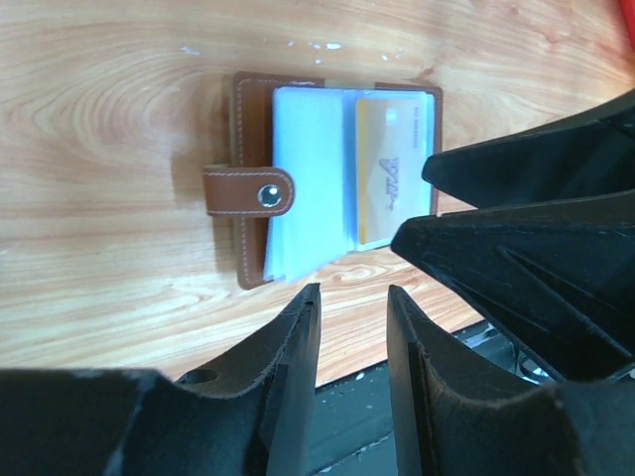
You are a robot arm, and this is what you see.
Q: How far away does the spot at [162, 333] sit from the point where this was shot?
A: 218 mm
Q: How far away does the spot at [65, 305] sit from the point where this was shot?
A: 192 mm
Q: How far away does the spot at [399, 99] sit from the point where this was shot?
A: 253 mm
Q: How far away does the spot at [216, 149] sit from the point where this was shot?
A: 213 mm
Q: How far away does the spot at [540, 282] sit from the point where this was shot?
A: 127 mm
